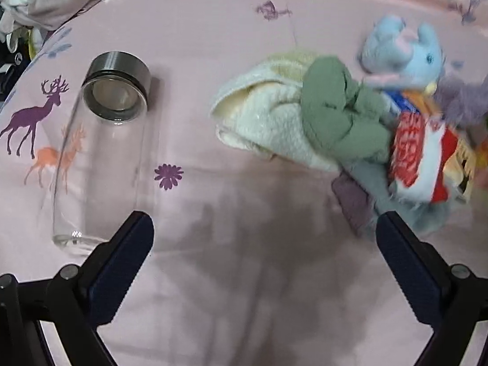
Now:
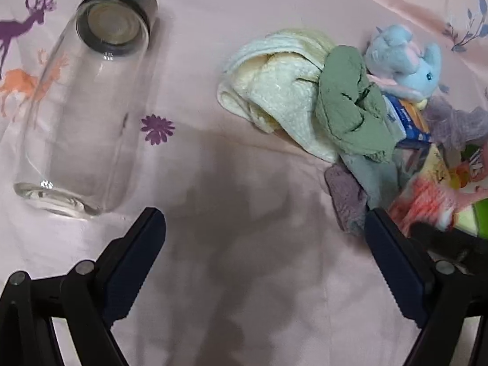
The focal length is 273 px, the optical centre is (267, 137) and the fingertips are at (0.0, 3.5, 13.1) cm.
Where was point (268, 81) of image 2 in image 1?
[247, 114]
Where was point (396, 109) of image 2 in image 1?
[397, 103]
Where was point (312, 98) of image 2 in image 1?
[299, 117]
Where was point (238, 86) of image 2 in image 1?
[229, 123]
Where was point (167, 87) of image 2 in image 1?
[173, 137]
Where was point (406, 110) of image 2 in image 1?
[410, 101]
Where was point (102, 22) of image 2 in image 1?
[106, 95]
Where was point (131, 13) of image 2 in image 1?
[126, 84]
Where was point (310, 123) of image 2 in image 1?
[305, 140]
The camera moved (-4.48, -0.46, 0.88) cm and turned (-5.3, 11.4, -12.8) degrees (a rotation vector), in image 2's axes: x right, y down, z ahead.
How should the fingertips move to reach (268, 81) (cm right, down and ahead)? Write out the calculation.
In image 1: (247, 114)
Lens distortion: small
Corrected for the turn = (247, 114) rotated by (5.3, -11.4, 12.8) degrees = (199, 77)
Shift in x = 199 − 268 = -69 px
Pixels from centre = 199 − 267 = -68 px
Depth = (focal length × move right − pixels from centre × move ahead) / shift = (273 × (-4.48) − (-68) × 0.88) / (-69) = (-1223.04 − (-59.84)) / (-69) = -1163.2 / (-69) = 16.9 cm
Right of the camera = (x − centre x) × depth / focal length = (268 − 267) × 16.9 / 273 = 0.1 cm
Down from the camera = (y − centre y) × depth / focal length = (81 − 137) × 16.9 / 273 = -3.5 cm
Offset = (right, down, depth) − fingertips = (0.1, -3.5, 16.9) − (0.0, 3.5, 13.1) = (0.1, -7.0, 3.8) cm
Would the fingertips close on that exact spot? no
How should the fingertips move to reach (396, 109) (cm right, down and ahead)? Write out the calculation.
In image 1: (397, 103)
Lens distortion: significant, but it mostly cancels in the depth
Corrected for the turn = (397, 103) rotated by (5.3, -11.4, 12.8) degrees = (343, 103)
Shift in x = 343 − 396 = -53 px
Pixels from centre = 343 − 267 = 76 px
Depth = (focal length × move right − pixels from centre × move ahead) / shift = (273 × (-4.48) − 76 × 0.88) / (-53) = (-1223.04 − 66.88) / (-53) = -1289.92 / (-53) = 24.3 cm
Right of the camera ≈ 12.5 cm
Down from the camera ≈ -2.7 cm
Offset = (right, down, depth) − fingertips = (12.5, -2.7, 24.3) − (0.0, 3.5, 13.1) = (12.5, -6.2, 11.2) cm
Would the fingertips close on that exact spot? no
